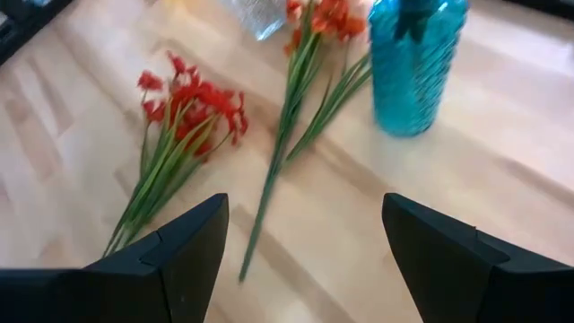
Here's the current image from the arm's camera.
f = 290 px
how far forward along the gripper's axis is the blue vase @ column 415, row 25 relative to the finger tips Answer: 8.8 centimeters or so.
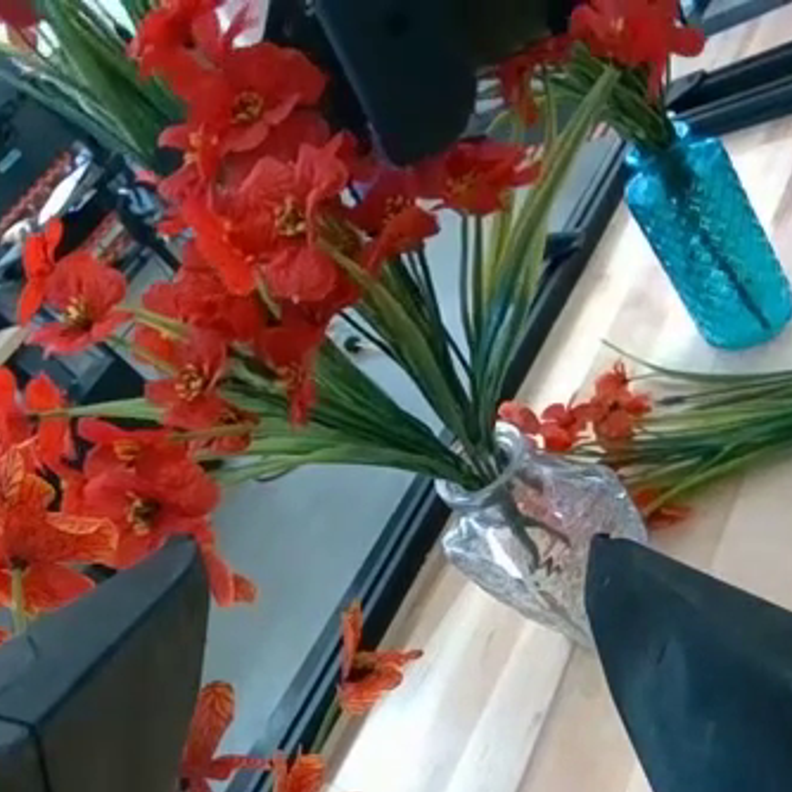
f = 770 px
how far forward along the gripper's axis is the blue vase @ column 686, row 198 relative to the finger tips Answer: 32.4 centimeters or so.
